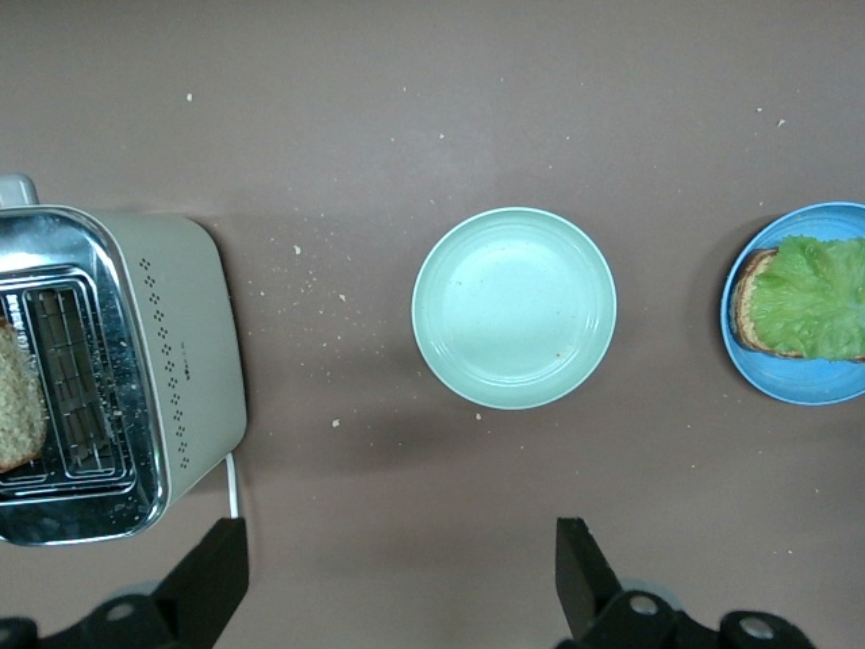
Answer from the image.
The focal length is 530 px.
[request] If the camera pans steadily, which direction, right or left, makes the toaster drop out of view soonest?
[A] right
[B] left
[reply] A
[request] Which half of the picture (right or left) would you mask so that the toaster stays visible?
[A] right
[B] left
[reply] A
